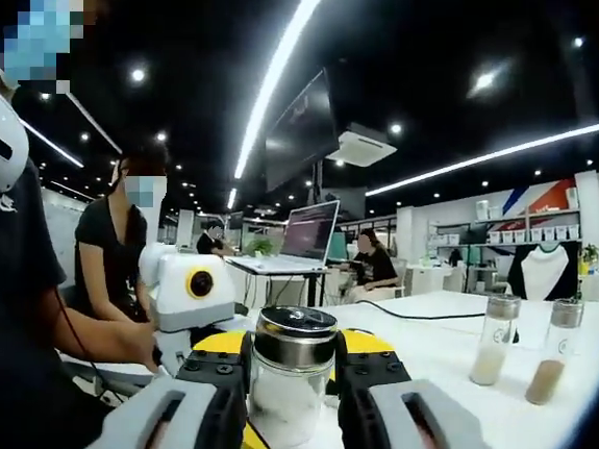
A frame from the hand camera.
From the viewpoint of this photo, the spot at (171, 75) is 80.7 inches away.
The vector from the seated person @ (120, 254) to the bottle @ (288, 401) has a length of 29.9 inches.
The laptop @ (301, 240) is farther from the camera than the spot at (109, 238) by 15.2 inches.
How much farther the seated person @ (120, 254) is than the bottle @ (288, 401) from the camera: 18.5 inches.
The straight-line distance between the spot at (171, 75) and the laptop @ (301, 240) is 114.3 inches.
The spot at (374, 211) has a depth from the camera of 230.6 inches.
